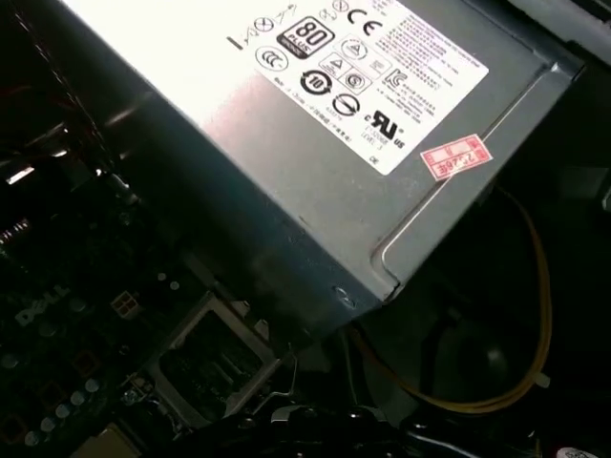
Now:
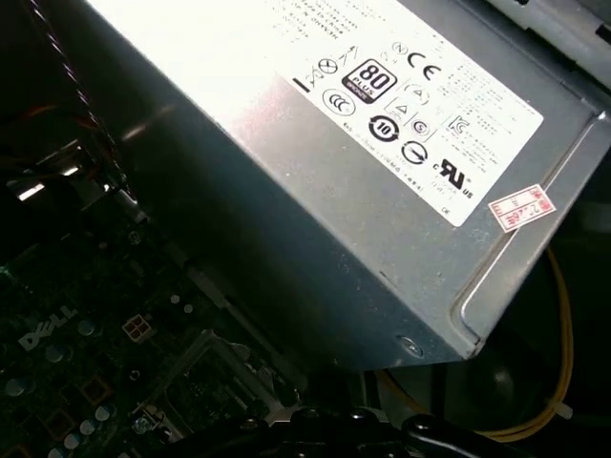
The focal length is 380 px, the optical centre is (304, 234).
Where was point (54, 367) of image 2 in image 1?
[48, 342]
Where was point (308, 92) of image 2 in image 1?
[241, 49]
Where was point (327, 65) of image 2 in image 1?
[263, 23]
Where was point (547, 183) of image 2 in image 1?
[487, 133]
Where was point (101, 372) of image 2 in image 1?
[92, 347]
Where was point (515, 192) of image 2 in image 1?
[450, 142]
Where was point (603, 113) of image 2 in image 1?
[556, 64]
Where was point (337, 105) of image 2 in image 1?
[270, 61]
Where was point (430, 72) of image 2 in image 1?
[370, 27]
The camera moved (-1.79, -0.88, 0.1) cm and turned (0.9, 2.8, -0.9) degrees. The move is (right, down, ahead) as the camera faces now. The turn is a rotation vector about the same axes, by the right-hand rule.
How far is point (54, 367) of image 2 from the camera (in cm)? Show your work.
In image 1: (48, 342)
Lens distortion: small
Corrected for the turn = (48, 342) rotated by (-0.9, -2.8, 0.9) degrees = (17, 348)
Parallax in x = 17 - 54 = -37 px
Pixels from centre = 17 - 304 = -287 px
Depth = (focal length * move right - pixels from centre * move ahead) / parallax = (380 * (-1.79) - (-287) * 0.1) / (-37) = (-680.2 - (-28.7)) / (-37) = -651.5 / (-37) = 17.6 cm
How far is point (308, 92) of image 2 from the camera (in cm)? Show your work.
In image 1: (241, 49)
Lens distortion: small
Corrected for the turn = (241, 49) rotated by (-0.9, -2.8, 0.9) degrees = (225, 54)
Parallax in x = 225 - 308 = -83 px
Pixels from centre = 225 - 304 = -79 px
Depth = (focal length * move right - pixels from centre * move ahead) / parallax = (380 * (-1.79) - (-79) * 0.1) / (-83) = (-680.2 - (-7.9)) / (-83) = -672.3 / (-83) = 8.1 cm
